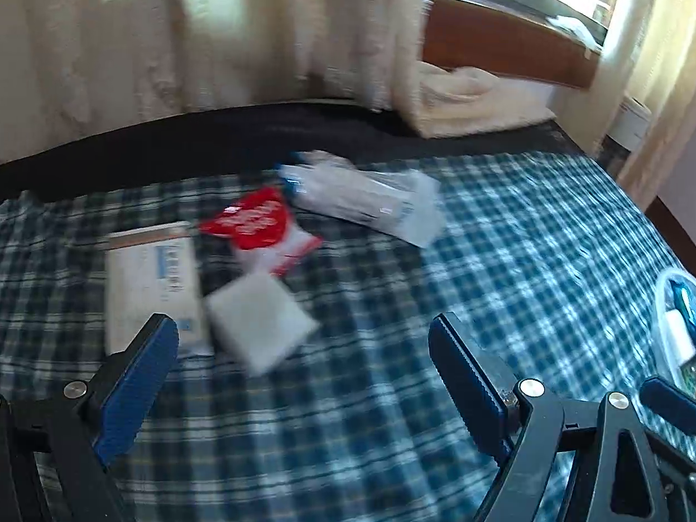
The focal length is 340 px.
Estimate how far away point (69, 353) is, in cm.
18.4
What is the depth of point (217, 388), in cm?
18.5
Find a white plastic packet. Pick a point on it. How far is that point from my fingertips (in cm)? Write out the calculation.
Where the fingertips would meet: at (304, 310), depth ≈ 13.1 cm
White plastic packet: at (394, 202), depth ≈ 26.1 cm
Forward = object depth − fingertip depth = 26.1 − 13.1 = 13.0 cm
Right of the fingertips ≈ 7.0 cm
Down from the fingertips ≈ -4.9 cm
Total distance = √(forward² + right² + down²) = √(13.0² + 7.0² + (-4.9)²) = 15.6 cm
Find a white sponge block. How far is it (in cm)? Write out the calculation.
Location: (258, 318)
Edges: (226, 285), (289, 354)
Apparent span = √((289 − 226)² + (354 − 285)²) = 93 px
Physical span ≈ 5.4 cm
Distance from the camera = focal length × physical span / apparent span = 340 × 5.4 / 93 = 19.7 cm
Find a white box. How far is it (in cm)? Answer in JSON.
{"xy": [149, 263], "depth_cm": 22.0}
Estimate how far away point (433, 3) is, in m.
0.350
